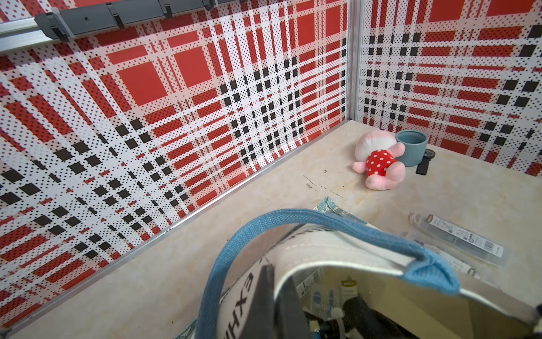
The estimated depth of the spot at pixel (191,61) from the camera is 45.2 cm.
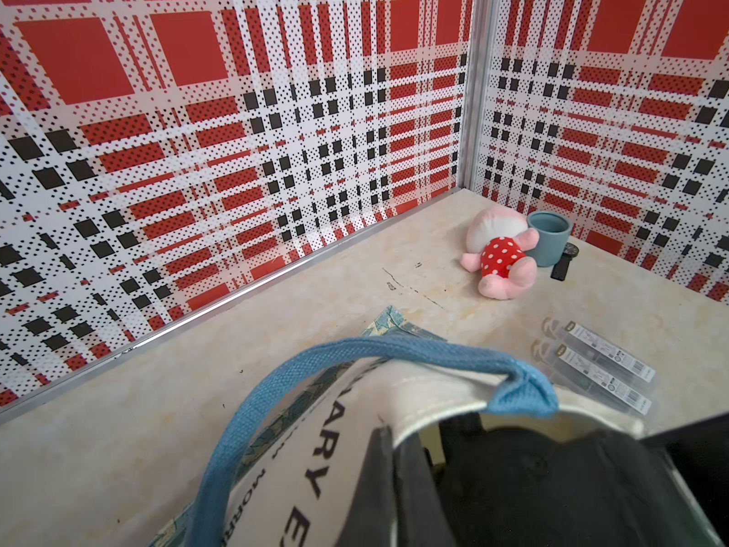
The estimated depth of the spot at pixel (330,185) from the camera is 63.5 cm.
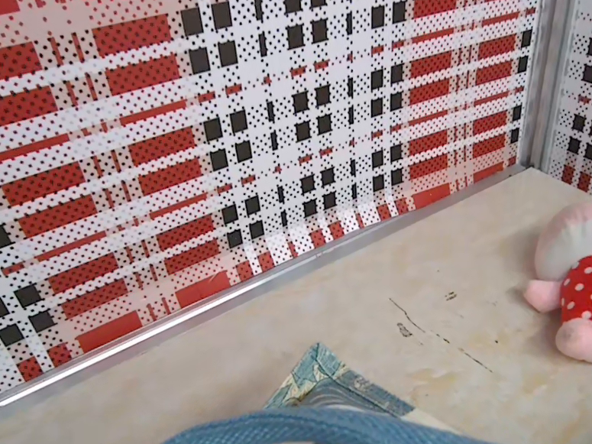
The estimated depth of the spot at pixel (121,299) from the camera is 60.6 cm.
